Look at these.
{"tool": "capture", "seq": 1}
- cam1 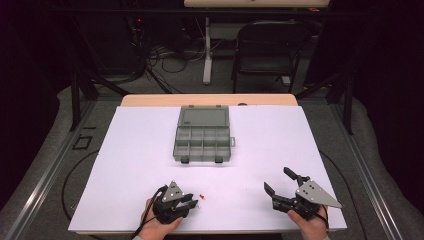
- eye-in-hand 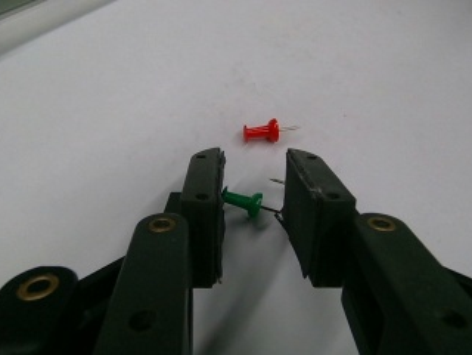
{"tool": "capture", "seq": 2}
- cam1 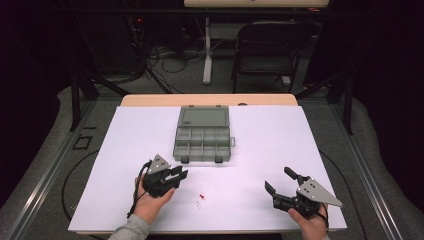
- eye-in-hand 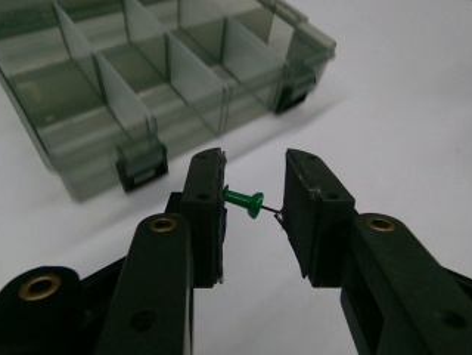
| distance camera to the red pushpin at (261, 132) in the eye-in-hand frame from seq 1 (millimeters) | 128 |
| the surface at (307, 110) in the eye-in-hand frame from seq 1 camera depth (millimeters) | 142 |
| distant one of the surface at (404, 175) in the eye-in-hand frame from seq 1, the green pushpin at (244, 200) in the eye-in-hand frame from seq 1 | surface at (404, 175) in the eye-in-hand frame from seq 1 |
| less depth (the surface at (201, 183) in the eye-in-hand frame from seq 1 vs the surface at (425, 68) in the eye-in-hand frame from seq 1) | surface at (201, 183) in the eye-in-hand frame from seq 1 |
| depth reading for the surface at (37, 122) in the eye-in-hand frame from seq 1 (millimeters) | 123 |
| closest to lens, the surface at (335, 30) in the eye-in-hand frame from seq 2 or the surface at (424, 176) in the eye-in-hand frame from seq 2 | surface at (424, 176) in the eye-in-hand frame from seq 2 |
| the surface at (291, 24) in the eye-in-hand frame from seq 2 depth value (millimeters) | 243 |
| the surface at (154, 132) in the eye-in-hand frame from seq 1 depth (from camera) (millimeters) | 127 |
